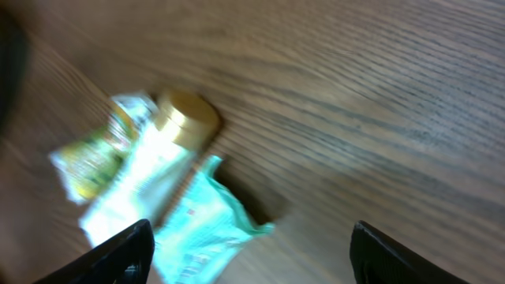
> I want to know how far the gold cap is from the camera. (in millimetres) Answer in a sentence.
It's about 192 millimeters away.
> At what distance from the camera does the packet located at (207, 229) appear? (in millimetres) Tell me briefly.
Approximately 198 millimeters.
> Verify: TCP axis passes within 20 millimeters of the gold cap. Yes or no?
no
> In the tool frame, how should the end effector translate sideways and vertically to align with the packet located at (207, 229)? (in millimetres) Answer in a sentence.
Go 33 millimeters left and 74 millimeters down.
